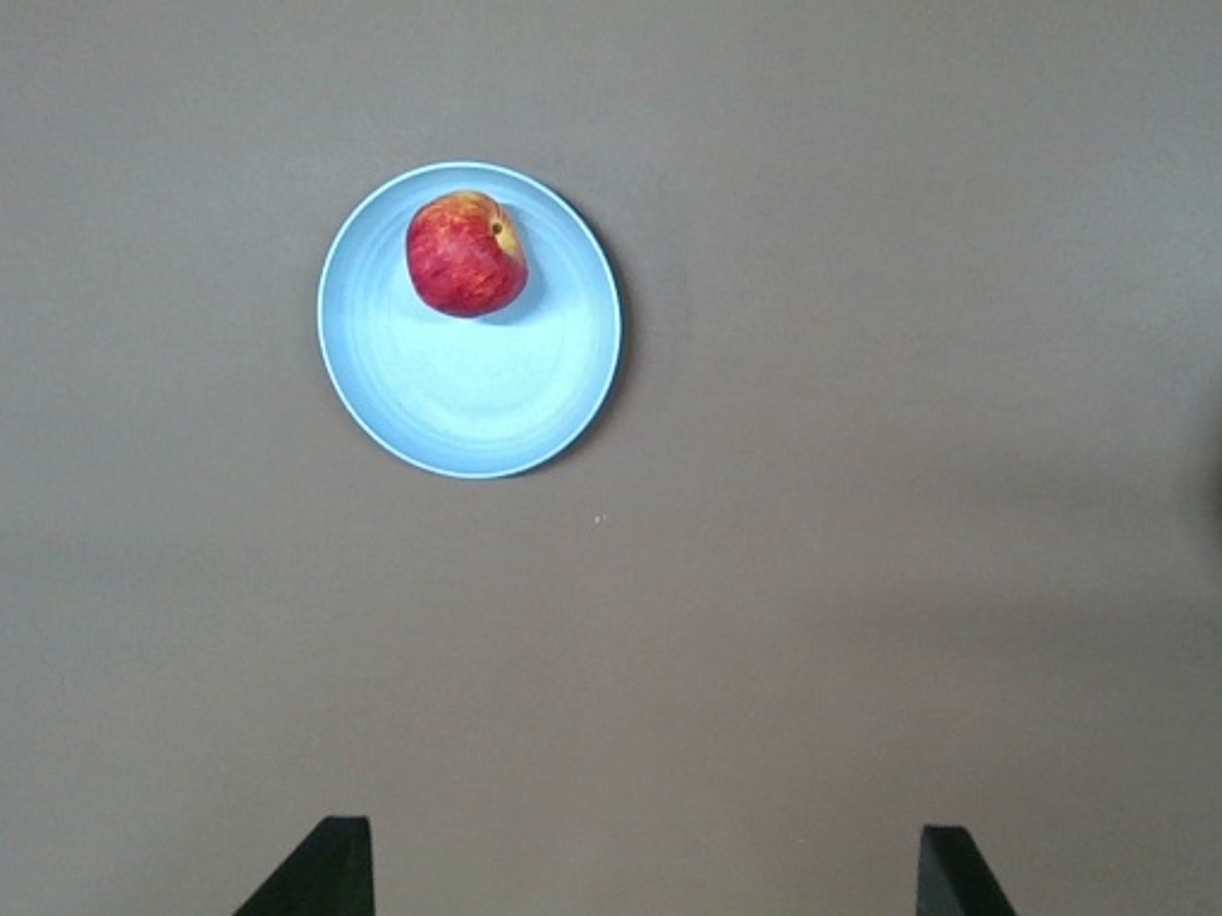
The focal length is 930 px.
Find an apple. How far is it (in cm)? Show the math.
Pixel: (465, 254)
Opposite edges: (449, 191), (480, 317)
Size in pixels = sqrt((480 - 449)**2 + (317 - 191)**2) = 130 px
Physical size ~ 7.0 cm
Distance from the camera = focal length * physical size / size in pixels = 930 * 7.0 / 130 = 50.1 cm
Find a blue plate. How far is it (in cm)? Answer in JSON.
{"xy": [484, 398], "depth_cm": 62.1}
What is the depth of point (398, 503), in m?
0.65
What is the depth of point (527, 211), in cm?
59.0
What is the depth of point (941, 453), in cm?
61.7
